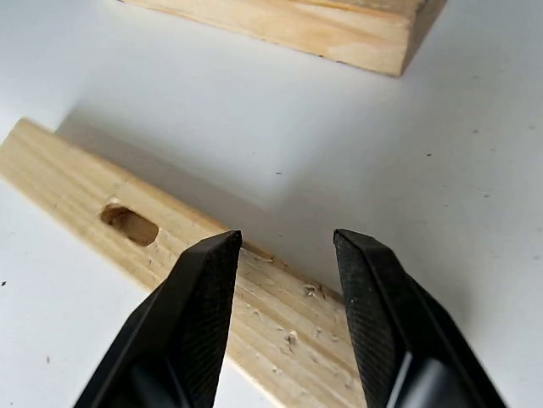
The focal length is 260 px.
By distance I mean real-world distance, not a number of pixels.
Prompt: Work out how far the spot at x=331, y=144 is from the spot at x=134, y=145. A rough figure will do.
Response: roughly 12 cm

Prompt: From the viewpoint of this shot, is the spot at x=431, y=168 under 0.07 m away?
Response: no

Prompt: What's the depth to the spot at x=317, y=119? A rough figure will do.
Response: roughly 13 cm

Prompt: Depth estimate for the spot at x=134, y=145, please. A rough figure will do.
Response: roughly 16 cm

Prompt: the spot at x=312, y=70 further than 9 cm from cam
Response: yes

